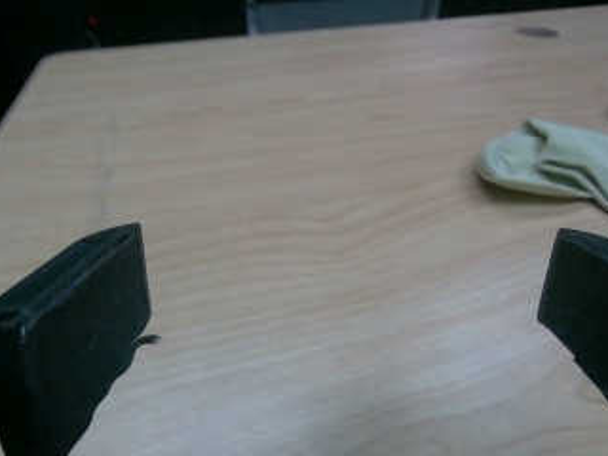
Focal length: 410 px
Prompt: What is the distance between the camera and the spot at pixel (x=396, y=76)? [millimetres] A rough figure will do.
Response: The spot at pixel (x=396, y=76) sits about 387 millimeters away.

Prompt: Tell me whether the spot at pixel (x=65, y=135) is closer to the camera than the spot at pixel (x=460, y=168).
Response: No.

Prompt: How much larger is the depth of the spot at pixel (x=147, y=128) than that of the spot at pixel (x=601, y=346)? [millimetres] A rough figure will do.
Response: Just about 233 millimeters.

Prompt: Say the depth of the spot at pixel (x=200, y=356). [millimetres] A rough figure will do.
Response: It's roughly 156 millimeters from the lens.

